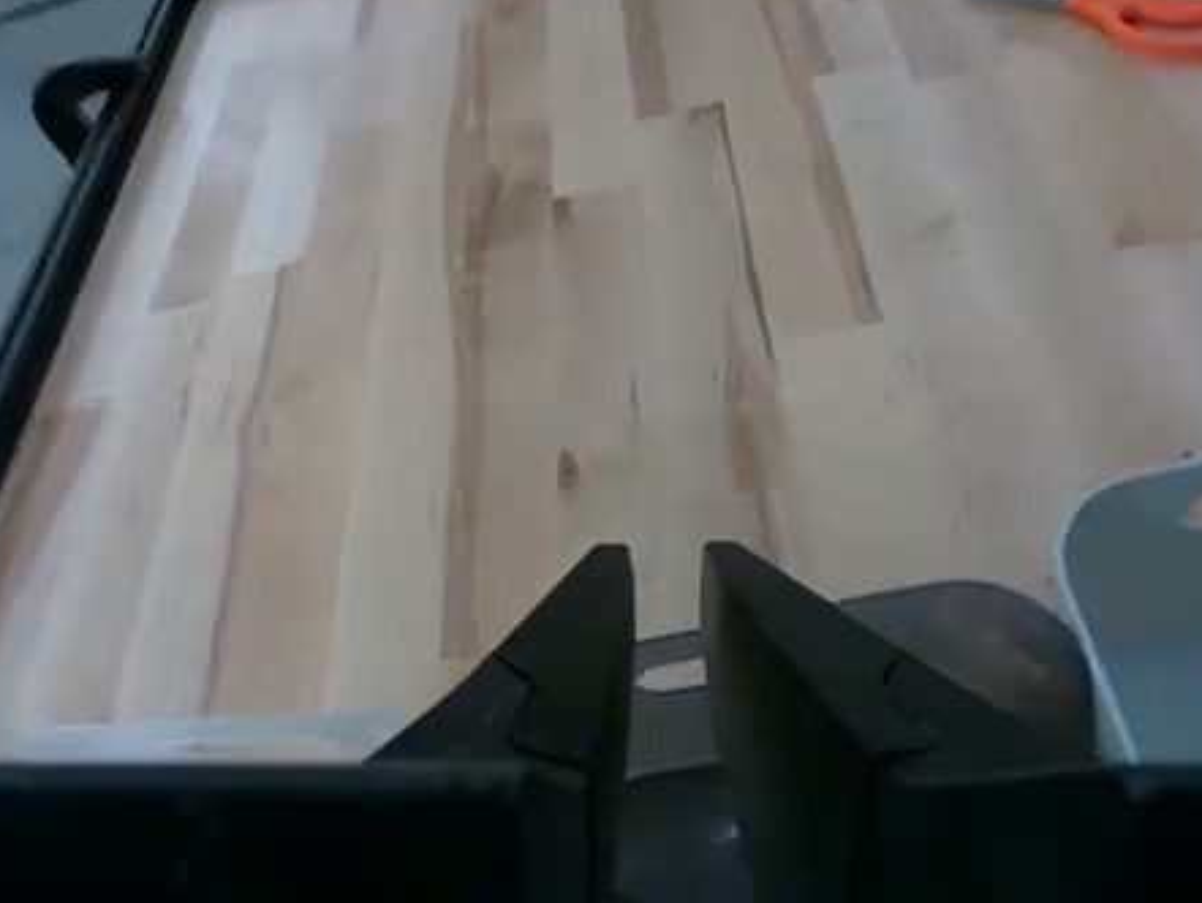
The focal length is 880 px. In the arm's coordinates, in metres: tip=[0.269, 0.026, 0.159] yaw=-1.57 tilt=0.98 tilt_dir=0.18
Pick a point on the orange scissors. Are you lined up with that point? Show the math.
Orange scissors: pixel (1168, 14)
Spot straight below the gripper: (788, 838)
Gap right in the picture: about 0.210 m
Gap up in the picture: about 0.323 m
Picture right, in the arm's axes = (cos(yaw), sin(yaw)) = (cos(-1.57), sin(-1.57)) = (0.001, -1.000)
Picture up, in the arm's axes = (-sin(yaw), cos(yaw)) = (1.000, 0.001)
Move = gap right * picture right + gap up * picture up = 0.210 * (0.001, -1.000) + 0.323 * (1.000, 0.001) = (0.323, -0.210) m
Target = tip + move = (0.269, 0.026) + (0.323, -0.210) = (0.592, -0.184) m
Length of the move = sqrt(0.323^2 + (-0.210)^2) = 0.385 m
Lined up (within 0.02 m)? 0.385 >= 0.02, so no
